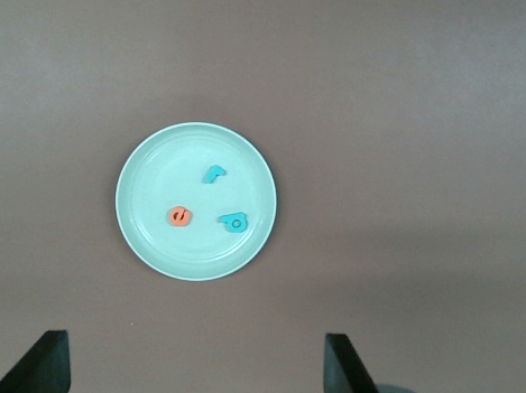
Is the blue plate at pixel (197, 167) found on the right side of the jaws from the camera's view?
no

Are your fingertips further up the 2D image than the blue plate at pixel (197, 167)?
no

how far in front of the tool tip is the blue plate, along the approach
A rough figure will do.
396 millimeters

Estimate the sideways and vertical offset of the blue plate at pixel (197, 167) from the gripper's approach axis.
25 millimeters to the left, 37 millimeters up

